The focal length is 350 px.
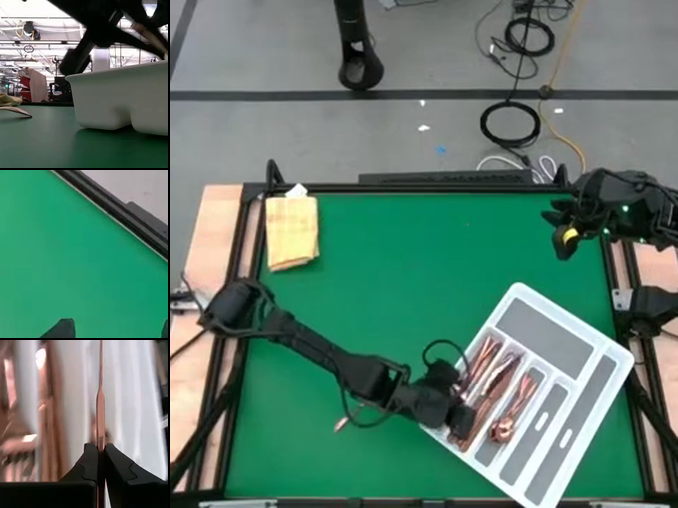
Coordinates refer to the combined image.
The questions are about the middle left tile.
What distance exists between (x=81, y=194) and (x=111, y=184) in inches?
52.60

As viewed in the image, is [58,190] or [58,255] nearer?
[58,255]

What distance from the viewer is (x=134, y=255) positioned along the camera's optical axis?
0.49 metres

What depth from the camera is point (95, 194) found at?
1.815ft

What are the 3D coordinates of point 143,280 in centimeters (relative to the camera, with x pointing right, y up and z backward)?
(7.9, -3.5, -46.2)

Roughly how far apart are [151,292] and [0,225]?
25.3 cm

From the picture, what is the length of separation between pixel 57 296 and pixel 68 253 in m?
0.07

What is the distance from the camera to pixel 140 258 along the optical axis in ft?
1.59

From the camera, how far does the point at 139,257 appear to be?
486 millimetres

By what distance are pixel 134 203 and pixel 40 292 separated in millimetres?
1379

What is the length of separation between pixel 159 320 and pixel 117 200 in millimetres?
203

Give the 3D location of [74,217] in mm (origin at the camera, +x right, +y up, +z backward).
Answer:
(-15, 56, -544)

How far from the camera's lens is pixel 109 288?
18.03 inches

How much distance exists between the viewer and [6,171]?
2.056 ft

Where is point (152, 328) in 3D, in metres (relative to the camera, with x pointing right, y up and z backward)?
(0.082, -0.090, -0.418)

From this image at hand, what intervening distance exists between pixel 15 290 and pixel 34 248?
74 millimetres

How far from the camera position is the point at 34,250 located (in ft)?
1.67

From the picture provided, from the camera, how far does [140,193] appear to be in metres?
1.81

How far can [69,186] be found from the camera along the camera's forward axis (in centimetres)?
58.8
